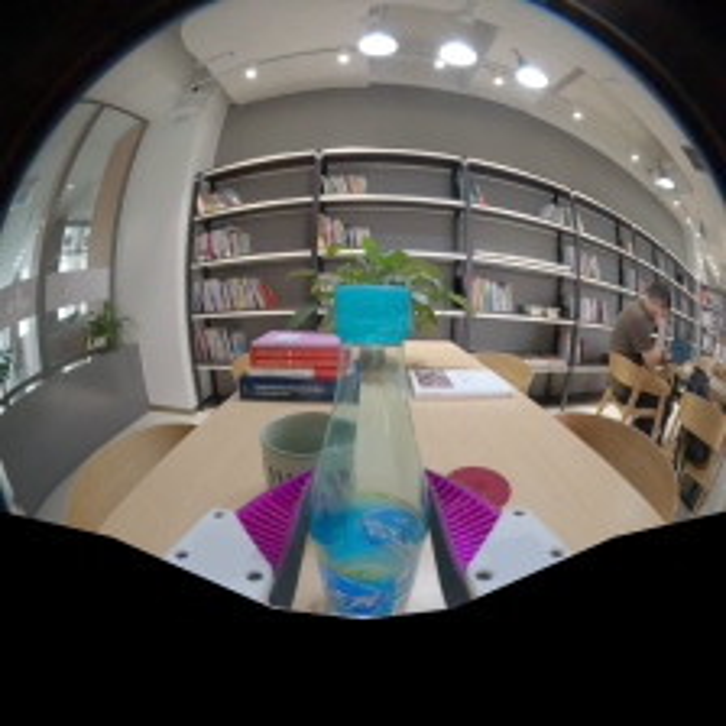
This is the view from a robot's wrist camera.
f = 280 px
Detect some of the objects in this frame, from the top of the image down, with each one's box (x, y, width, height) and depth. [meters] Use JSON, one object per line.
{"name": "stacked book", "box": [198, 188, 45, 26], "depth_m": 1.821}
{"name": "stacked book", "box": [194, 227, 59, 36], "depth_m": 1.908}
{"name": "stacked book", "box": [191, 279, 88, 35], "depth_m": 2.038}
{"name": "stacked book", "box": [194, 327, 52, 36], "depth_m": 2.145}
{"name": "stacked book", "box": [240, 331, 100, 71], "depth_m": 0.575}
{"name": "wooden chair", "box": [473, 353, 62, 42], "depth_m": 0.976}
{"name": "white book", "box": [408, 369, 107, 30], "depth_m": 0.638}
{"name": "green ceramic mug", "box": [259, 412, 72, 74], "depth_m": 0.312}
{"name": "red round coaster", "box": [447, 467, 65, 42], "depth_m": 0.305}

